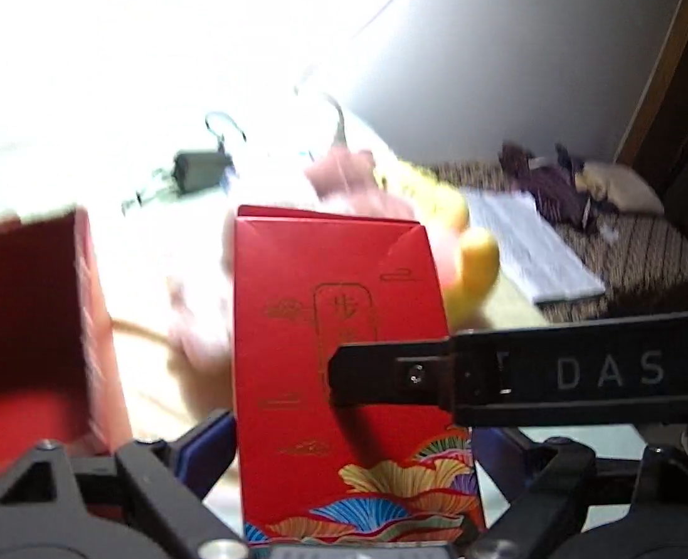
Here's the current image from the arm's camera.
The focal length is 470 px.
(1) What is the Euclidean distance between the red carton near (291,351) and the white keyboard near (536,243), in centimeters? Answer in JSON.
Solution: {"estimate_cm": 77.4}
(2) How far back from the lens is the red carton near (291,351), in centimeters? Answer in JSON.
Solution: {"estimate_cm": 14.3}
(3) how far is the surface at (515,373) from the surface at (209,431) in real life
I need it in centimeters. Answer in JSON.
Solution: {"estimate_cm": 8.4}
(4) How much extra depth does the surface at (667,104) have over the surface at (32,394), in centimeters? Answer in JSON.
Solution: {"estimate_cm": 76.5}
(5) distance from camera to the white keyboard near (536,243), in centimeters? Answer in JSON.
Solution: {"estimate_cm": 81.5}
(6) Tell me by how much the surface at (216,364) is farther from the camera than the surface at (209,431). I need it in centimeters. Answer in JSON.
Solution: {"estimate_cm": 20.2}
